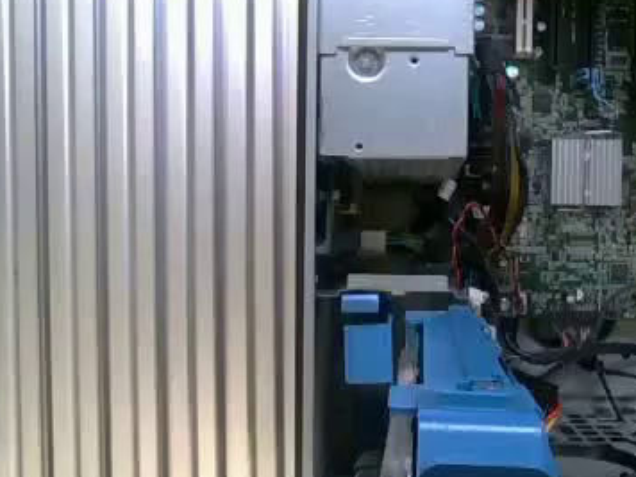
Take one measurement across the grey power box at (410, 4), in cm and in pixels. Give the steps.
Actual size ≈ 6.4 cm
Opposite edges: (319, 3), (472, 6)
Size in pixels = √((472 − 319)² + (6 − 3)²) = 153 px
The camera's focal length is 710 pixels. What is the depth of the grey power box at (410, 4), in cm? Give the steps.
Distance = focal length × actual size ÷ size in pixels = 710 × 6.4 ÷ 153 = 29.7 cm
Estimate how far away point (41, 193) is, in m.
0.467
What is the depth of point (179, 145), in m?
0.463
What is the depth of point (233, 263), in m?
0.466
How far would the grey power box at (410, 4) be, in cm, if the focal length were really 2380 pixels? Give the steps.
Distance = focal length × actual size ÷ size in pixels = 2380 × 6.4 ÷ 153 = 99.6 cm
